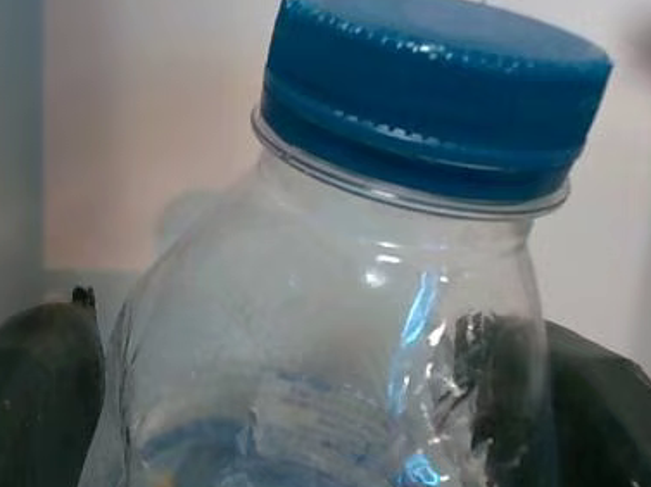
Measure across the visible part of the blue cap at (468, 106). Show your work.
Real span ≈ 3.0 cm
Edges: (267, 53), (586, 138)
Span in the image = √((586 - 267)² + (138 - 53)²) = 330 px
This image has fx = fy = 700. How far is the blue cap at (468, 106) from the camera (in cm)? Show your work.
Depth = focal length · real span / span in the image = 700 · 3.0 / 330 = 6.4 cm
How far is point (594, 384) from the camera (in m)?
0.072
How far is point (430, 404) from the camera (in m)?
0.074
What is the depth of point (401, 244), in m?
0.074
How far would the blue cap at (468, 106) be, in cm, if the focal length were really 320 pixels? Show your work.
Depth = focal length · real span / span in the image = 320 · 3.0 / 330 = 2.9 cm
